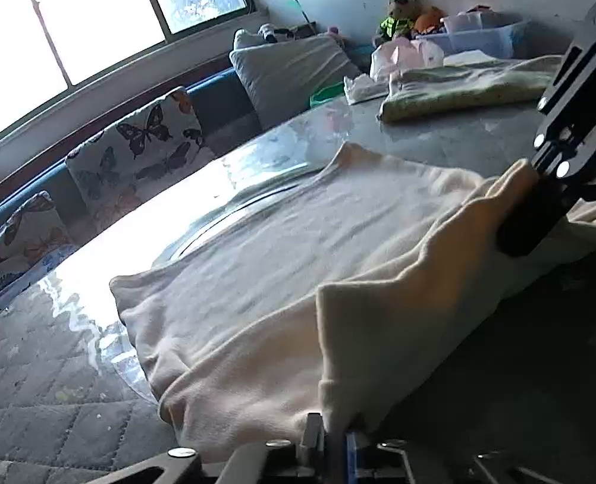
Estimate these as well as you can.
Can you tell how far the folded green garment at 470,90 is from the camera? Report lengths in centimetres. Answer: 49.9 cm.
Can you tell how far the cream garment at 333,256 is from the camera? Report lengths in centimetres. Answer: 31.5 cm.
Can you tell how far the spot at 53,165 is from the camera? Report lengths in centimetres. Answer: 183.6 cm.
Can you tell how far the spot at 207,10 is from the camera? Report lengths in centimetres. Answer: 277.9 cm.
Can you tell how far the grey quilted table at 35,423 is from the camera? Report lengths in centimetres. Answer: 27.5 cm.
Can you tell how far the spot at 419,14 is from the camera? Report lengths in centimetres. Answer: 199.0 cm.
